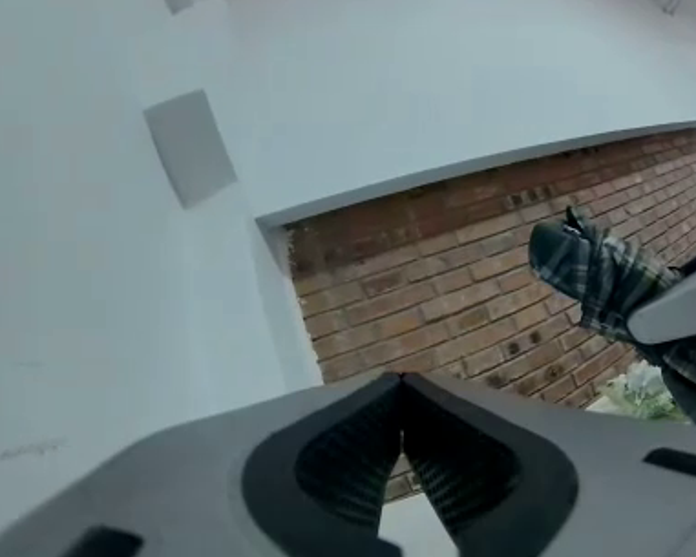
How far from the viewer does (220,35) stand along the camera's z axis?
0.587 metres

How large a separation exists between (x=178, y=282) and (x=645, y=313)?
687 millimetres

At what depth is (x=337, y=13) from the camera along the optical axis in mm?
763

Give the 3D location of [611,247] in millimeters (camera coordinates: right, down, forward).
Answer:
(171, -16, 131)

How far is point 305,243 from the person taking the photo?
790 millimetres

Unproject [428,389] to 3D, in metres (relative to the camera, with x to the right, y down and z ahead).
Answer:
(0.027, 0.040, 0.092)

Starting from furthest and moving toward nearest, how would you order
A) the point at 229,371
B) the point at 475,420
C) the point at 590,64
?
the point at 590,64 → the point at 229,371 → the point at 475,420

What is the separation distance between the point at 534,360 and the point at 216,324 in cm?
81.2

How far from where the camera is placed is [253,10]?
0.807 m

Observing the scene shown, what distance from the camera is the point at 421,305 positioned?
73.2 cm

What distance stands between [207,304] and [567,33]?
1.723 metres

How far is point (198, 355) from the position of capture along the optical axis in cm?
54.0

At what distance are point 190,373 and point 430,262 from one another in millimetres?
629

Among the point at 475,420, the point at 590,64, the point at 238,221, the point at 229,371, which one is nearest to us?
the point at 475,420

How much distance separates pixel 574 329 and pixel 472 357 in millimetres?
352

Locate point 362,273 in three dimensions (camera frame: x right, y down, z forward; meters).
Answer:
(0.039, -0.015, 0.762)

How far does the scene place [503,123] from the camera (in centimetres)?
64.1

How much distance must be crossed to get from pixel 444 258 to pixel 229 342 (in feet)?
1.900

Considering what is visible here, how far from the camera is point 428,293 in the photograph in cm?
73.6

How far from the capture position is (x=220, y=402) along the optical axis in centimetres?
52.5

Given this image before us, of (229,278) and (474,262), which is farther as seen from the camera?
(474,262)

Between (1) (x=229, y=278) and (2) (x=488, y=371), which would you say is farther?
(2) (x=488, y=371)
